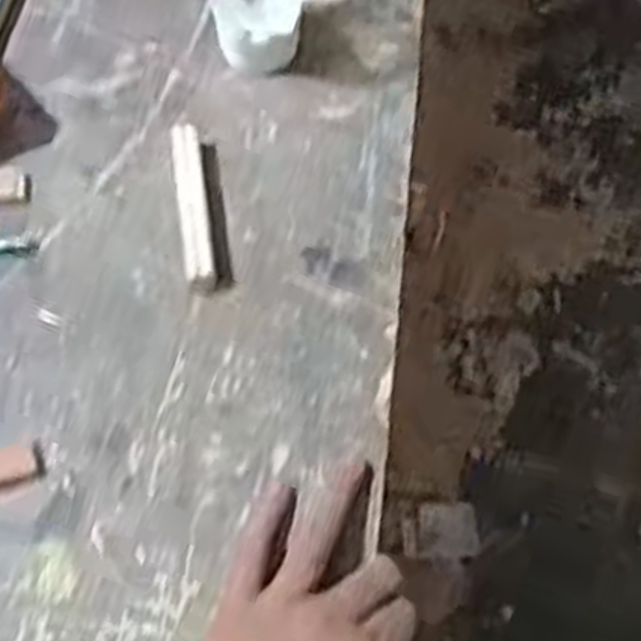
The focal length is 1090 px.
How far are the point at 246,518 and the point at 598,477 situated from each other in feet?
3.085

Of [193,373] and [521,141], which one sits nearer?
[193,373]

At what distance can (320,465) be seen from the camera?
1.739 feet

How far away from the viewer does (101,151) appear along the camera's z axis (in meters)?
0.616

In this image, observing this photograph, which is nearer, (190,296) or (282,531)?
(282,531)

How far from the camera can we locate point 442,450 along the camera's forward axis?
1.385m

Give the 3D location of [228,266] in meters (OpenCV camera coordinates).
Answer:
(-0.049, -0.029, 0.580)

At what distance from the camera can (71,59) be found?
64.8 centimetres

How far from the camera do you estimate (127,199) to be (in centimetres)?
59.8

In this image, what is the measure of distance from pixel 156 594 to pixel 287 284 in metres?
0.170

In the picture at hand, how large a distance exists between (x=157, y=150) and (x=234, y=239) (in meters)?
0.074

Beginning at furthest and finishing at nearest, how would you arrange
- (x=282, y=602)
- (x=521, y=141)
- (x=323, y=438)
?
(x=521, y=141) > (x=323, y=438) > (x=282, y=602)

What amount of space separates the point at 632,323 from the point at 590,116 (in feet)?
1.129

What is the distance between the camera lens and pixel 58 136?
623 mm

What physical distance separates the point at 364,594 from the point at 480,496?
0.904 m

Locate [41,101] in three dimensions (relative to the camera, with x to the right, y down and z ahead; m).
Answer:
(-0.166, -0.130, 0.633)

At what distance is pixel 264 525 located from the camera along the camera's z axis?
1.703 feet

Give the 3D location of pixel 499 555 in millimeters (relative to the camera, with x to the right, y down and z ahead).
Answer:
(209, 274, 1328)

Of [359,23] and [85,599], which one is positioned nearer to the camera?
[85,599]

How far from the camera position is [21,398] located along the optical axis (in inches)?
21.56

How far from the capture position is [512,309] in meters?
1.477

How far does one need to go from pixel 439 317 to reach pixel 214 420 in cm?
94.1

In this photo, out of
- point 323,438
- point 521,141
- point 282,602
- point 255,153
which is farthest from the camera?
point 521,141
